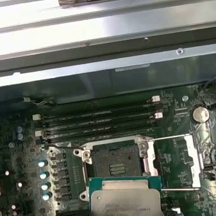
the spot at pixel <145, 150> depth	30.9 centimeters
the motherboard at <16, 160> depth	32.0 centimeters
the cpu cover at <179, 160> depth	31.3 centimeters
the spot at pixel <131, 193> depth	15.5 centimeters
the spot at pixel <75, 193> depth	31.2 centimeters
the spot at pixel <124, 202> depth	15.4 centimeters
